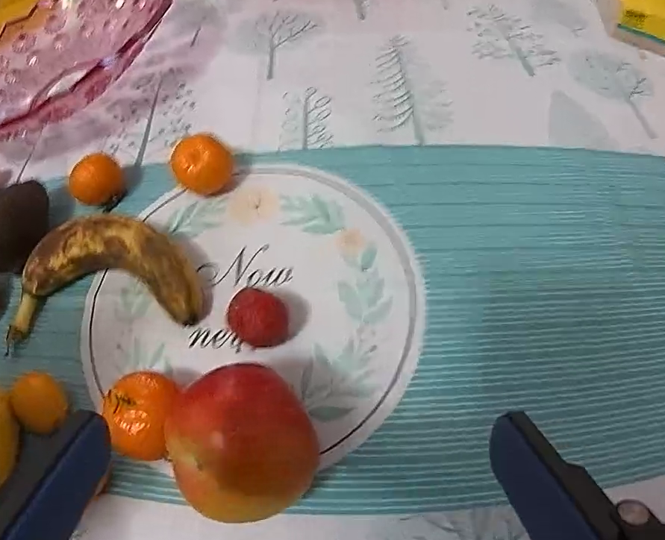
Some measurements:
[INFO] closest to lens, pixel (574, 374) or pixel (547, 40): pixel (574, 374)
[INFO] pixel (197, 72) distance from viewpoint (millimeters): 372
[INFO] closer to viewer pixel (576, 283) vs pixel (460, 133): pixel (576, 283)
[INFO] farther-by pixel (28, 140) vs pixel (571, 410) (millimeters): 144
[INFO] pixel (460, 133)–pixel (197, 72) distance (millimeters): 235
